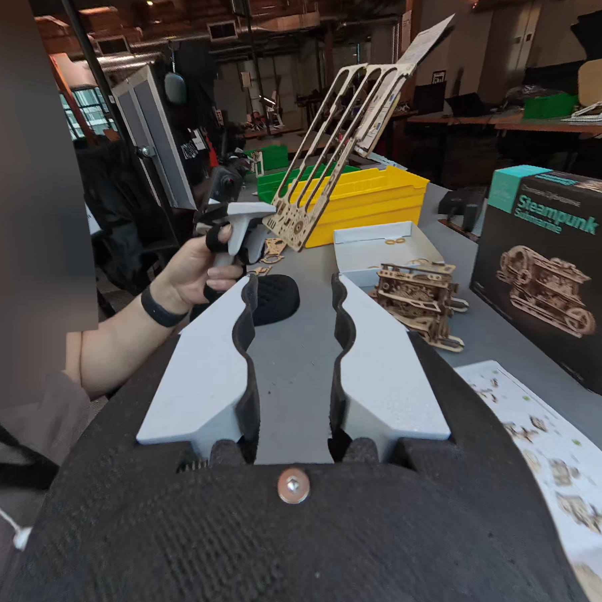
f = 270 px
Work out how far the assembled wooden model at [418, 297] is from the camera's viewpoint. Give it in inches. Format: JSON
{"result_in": 13.0}
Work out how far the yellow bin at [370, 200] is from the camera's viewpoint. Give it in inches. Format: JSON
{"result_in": 22.3}
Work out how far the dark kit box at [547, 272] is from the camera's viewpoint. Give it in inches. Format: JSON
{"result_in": 11.1}
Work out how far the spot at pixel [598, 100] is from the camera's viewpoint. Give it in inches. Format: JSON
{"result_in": 59.0}
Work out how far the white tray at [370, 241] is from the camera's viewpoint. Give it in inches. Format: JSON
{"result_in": 23.6}
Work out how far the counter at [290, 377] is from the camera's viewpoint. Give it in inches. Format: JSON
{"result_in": 13.2}
